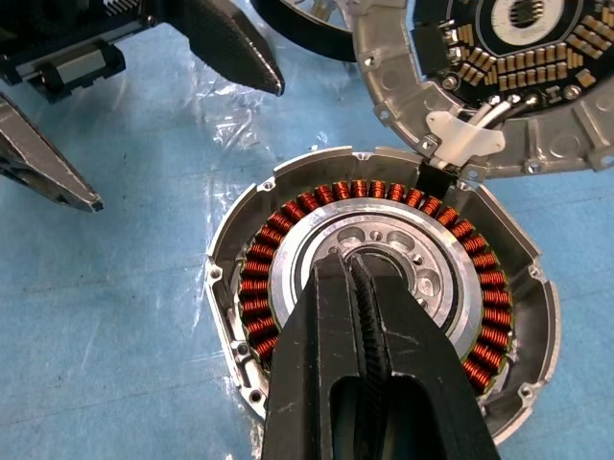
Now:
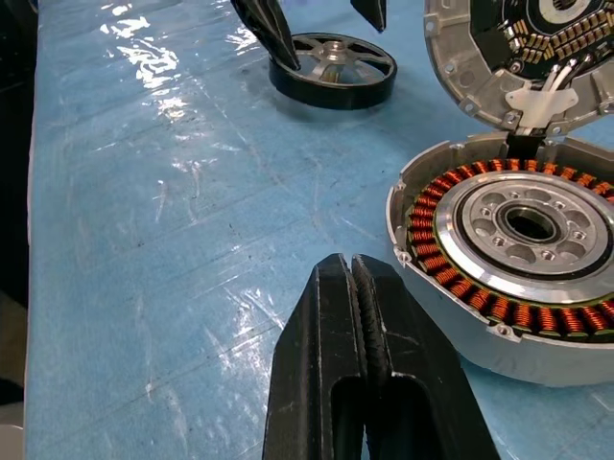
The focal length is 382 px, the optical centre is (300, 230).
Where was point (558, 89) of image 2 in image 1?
[486, 127]
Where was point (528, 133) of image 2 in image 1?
[441, 167]
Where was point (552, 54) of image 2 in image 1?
[494, 80]
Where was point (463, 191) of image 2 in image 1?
[332, 214]
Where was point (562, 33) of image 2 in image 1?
[511, 57]
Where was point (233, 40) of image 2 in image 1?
out of view
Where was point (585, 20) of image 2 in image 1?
[541, 50]
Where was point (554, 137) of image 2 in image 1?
[469, 181]
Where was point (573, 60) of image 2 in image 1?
[516, 96]
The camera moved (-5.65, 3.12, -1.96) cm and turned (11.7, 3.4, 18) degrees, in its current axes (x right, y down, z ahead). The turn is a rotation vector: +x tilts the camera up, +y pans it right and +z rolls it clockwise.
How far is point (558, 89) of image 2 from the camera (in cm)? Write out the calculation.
In image 1: (486, 127)
Lens distortion: small
With the camera's turn undone = (486, 127) rotated by (-11.7, -3.4, -18) degrees = (425, 163)
Disparity in x = 425 - 558 = -133 px
Pixels from centre = 425 - 300 = 125 px
Depth = (focal length × move right - pixels from centre × move ahead) / disparity = (382 × (-5.65) - 125 × (-1.96)) / (-133) = (-2158.3 - (-245)) / (-133) = -1913.3 / (-133) = 14.4 cm
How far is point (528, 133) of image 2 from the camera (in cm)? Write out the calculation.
In image 1: (441, 167)
Lens distortion: small
With the camera's turn undone = (441, 167) rotated by (-11.7, -3.4, -18) degrees = (400, 210)
Disparity in x = 400 - 528 = -128 px
Pixels from centre = 400 - 300 = 100 px
Depth = (focal length × move right - pixels from centre × move ahead) / disparity = (382 × (-5.65) - 100 × (-1.96)) / (-128) = (-2158.3 - (-196)) / (-128) = -1962.3 / (-128) = 15.3 cm
